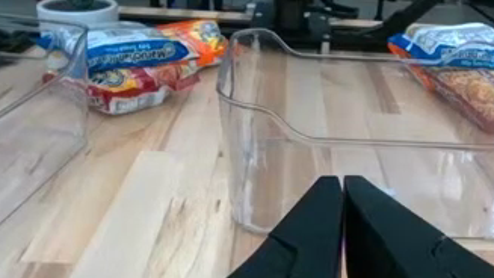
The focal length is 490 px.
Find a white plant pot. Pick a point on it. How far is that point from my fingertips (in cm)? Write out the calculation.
Where the fingertips would meet: pixel (339, 197), depth: about 11.0 cm
White plant pot: pixel (56, 9), depth: about 63.1 cm
Forward = object depth - fingertip depth = 63.1 - 11.0 = 52.1 cm
Right of the fingertips: about -31.9 cm
Down from the fingertips: about -15.2 cm
Straight-line distance = sqrt(forward^2 + right^2 + down^2) = sqrt(52.1^2 + (-31.9)^2 + (-15.2)^2) = 63.0 cm
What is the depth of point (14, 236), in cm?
34.4
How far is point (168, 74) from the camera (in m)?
0.558
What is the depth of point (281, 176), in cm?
34.0
